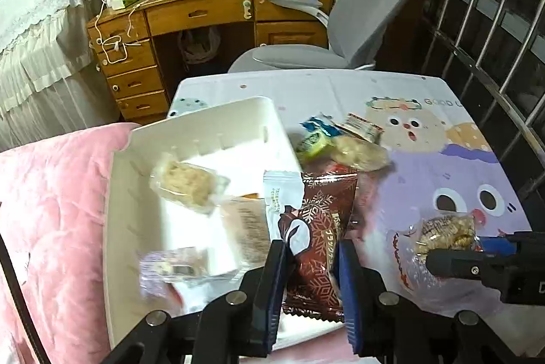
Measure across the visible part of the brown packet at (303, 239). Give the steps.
Physical size ~ 7.0 cm
Edges: (296, 314), (311, 173)
Size in pixels = sqrt((311 - 296)**2 + (314 - 173)**2) = 142 px
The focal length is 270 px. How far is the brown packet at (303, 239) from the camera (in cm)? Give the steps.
Distance from the camera = focal length * physical size / size in pixels = 270 * 7.0 / 142 = 13.3 cm
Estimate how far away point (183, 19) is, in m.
0.902
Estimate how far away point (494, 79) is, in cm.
53.1
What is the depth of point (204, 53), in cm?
134.1
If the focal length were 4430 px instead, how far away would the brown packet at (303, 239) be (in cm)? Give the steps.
Distance from the camera = focal length * physical size / size in pixels = 4430 * 7.0 / 142 = 218.4 cm
